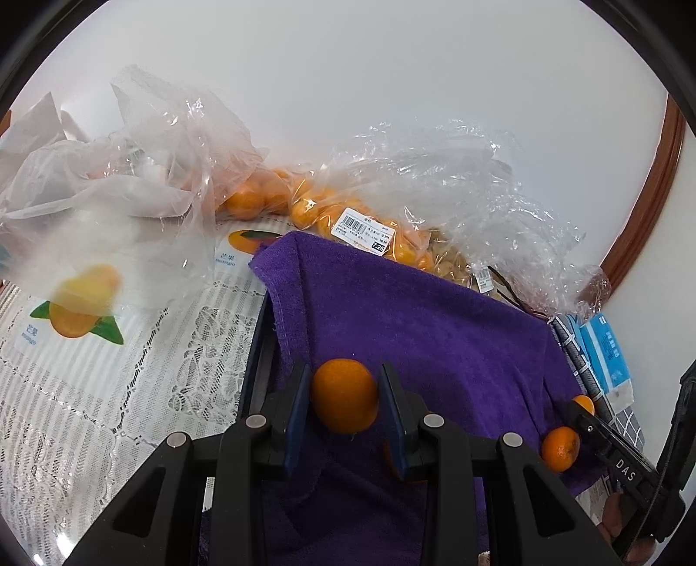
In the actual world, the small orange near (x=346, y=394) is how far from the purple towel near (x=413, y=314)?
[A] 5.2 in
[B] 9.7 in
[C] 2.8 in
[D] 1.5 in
[A] 5.2 in
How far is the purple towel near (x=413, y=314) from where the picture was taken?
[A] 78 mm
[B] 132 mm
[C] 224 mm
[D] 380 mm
[C] 224 mm
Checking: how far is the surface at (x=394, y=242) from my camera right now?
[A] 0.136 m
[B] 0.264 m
[B] 0.264 m
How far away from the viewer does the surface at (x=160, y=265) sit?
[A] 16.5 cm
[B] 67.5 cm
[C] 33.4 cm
[A] 16.5 cm
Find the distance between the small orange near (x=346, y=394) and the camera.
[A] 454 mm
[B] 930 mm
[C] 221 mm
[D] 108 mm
[D] 108 mm
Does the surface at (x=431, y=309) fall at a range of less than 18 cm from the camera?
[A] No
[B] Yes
[A] No
